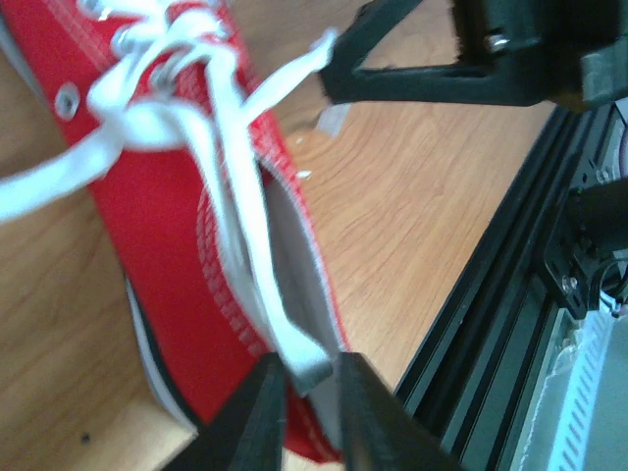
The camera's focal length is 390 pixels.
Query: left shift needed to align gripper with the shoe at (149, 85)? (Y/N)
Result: Y
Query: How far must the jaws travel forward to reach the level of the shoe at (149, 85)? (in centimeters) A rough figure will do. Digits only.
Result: 4
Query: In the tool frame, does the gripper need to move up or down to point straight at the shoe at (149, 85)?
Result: up
